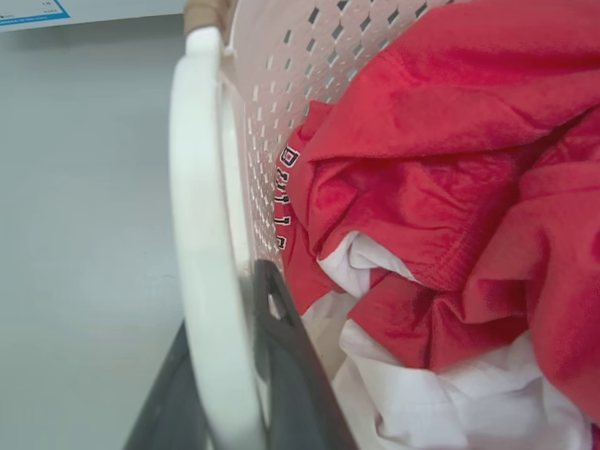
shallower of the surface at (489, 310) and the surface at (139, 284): the surface at (489, 310)
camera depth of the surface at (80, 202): 274 mm
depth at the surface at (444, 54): 174 mm
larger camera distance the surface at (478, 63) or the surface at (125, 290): the surface at (125, 290)
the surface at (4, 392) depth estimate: 247 mm
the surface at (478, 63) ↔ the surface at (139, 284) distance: 252 mm
